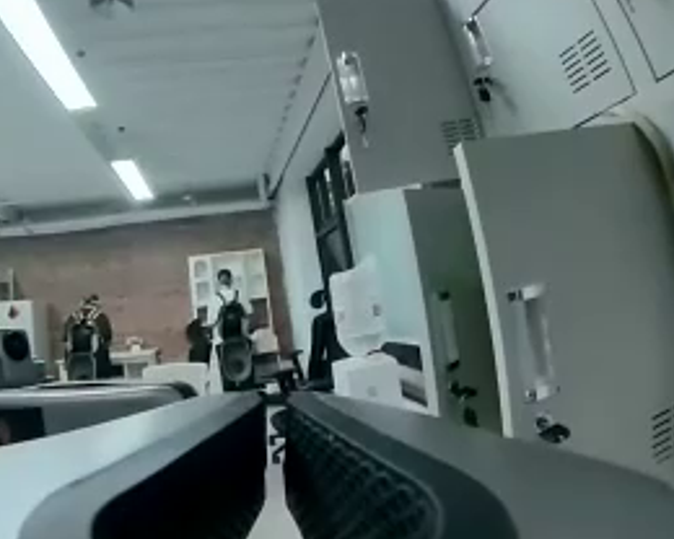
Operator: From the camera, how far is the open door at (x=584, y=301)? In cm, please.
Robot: roughly 37.2 centimetres
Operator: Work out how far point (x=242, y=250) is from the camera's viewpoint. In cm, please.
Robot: roughly 487.8 centimetres
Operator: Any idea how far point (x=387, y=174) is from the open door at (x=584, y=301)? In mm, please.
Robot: roughly 390 millimetres
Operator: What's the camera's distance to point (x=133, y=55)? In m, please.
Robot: roughly 2.099 metres
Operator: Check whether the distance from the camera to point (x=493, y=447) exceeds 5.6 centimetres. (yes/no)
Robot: yes
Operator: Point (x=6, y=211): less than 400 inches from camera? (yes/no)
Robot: yes
